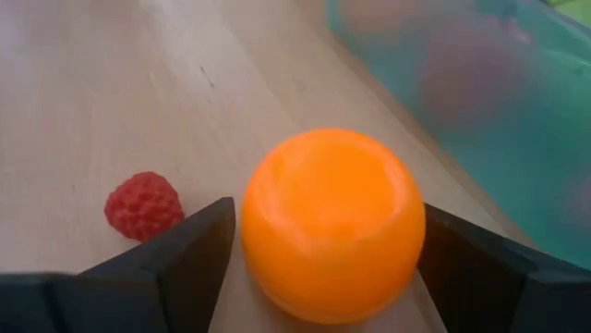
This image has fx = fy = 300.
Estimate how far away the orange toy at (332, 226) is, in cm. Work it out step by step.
Physical size ≈ 5.1 cm
Edges: (242, 226), (424, 226)
Size in pixels = 424 − 242 = 182 px
Distance = focal length × physical size / size in pixels = 300 × 5.1 / 182 = 8.4 cm
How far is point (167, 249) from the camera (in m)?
0.07
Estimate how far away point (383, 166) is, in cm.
8.5
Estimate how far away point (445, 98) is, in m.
0.12
